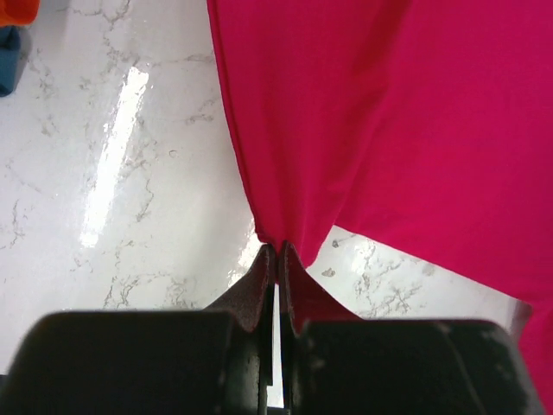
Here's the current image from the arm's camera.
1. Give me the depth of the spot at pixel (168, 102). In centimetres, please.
19.9 centimetres
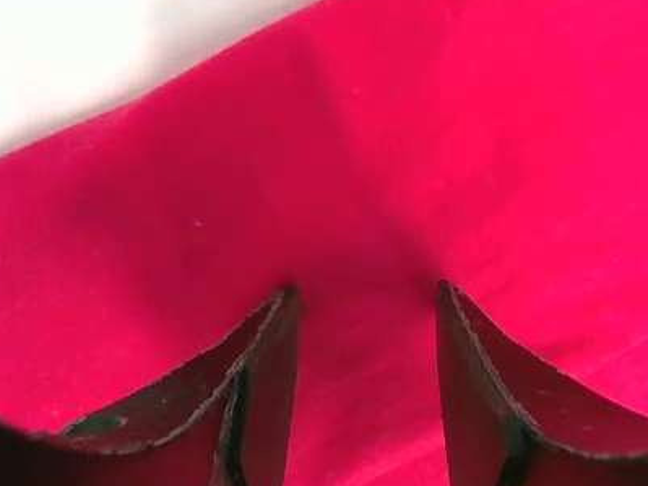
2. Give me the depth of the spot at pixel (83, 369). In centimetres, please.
15.0 centimetres
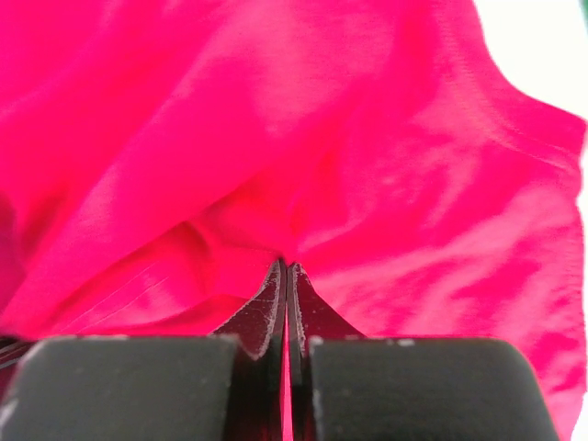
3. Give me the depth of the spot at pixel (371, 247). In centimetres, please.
17.1 centimetres
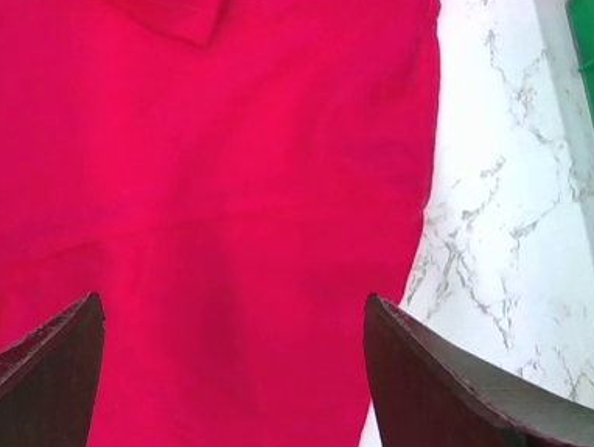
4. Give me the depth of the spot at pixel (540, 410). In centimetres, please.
8.4 centimetres
